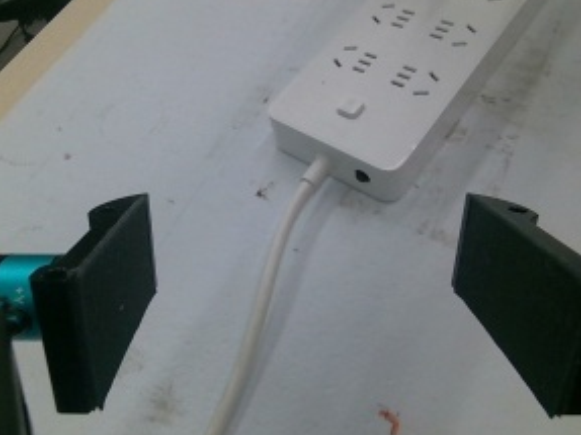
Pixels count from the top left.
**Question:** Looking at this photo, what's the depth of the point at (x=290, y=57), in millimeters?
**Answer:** About 315 millimeters

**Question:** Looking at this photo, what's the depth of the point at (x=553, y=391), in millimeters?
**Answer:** About 79 millimeters

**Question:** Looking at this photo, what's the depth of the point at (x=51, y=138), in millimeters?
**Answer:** About 322 millimeters

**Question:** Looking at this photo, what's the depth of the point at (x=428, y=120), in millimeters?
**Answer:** About 229 millimeters

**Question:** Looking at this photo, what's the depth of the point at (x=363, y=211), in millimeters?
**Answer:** About 243 millimeters

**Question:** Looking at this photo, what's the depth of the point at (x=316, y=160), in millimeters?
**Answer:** About 243 millimeters

